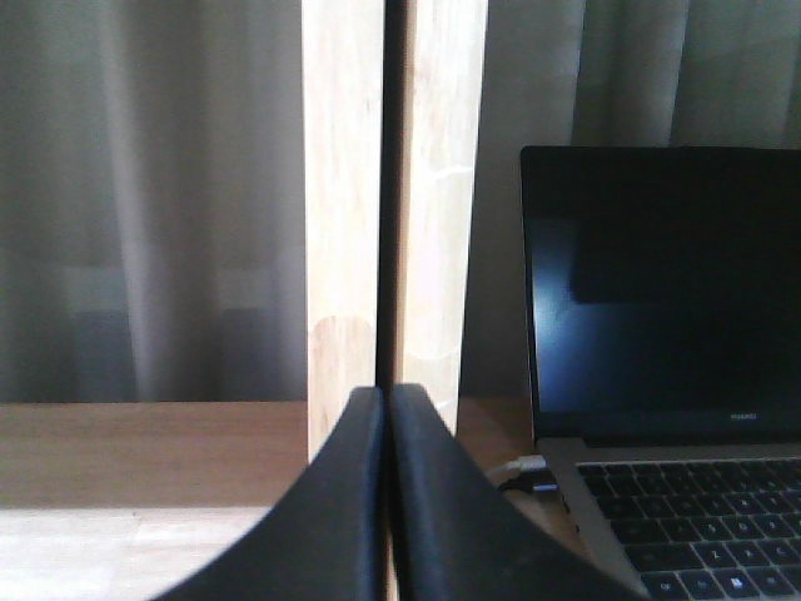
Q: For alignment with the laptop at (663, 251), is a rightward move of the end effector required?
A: Yes
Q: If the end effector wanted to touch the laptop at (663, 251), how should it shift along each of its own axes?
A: Right 20.8 cm; down 8.1 cm; forward 32.1 cm
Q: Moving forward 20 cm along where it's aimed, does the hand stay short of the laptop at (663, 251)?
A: Yes
